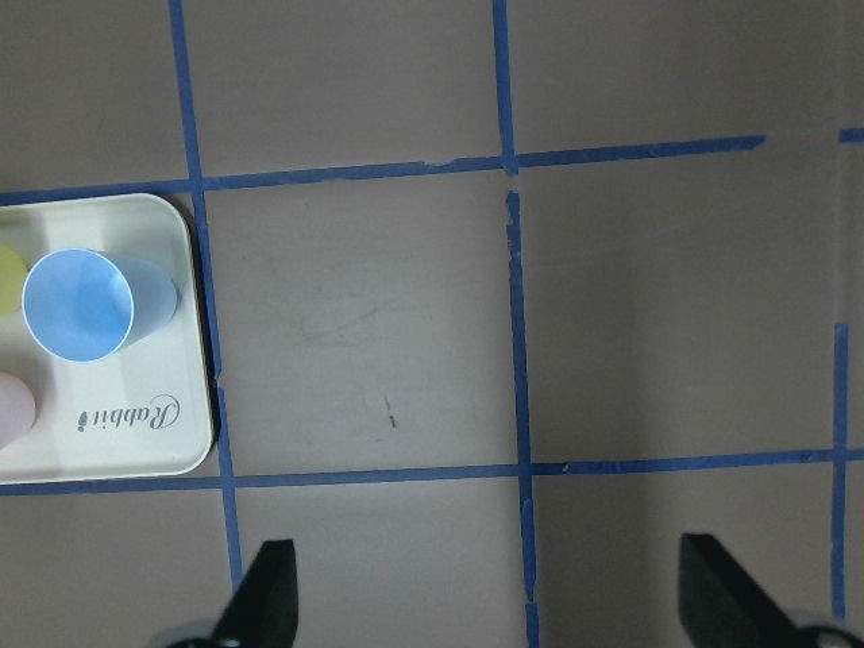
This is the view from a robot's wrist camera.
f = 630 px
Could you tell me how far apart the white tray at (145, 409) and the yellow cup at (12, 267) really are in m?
About 0.145 meters.
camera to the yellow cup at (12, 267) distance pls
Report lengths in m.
About 0.474 meters.
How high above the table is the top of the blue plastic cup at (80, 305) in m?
About 0.081 meters.
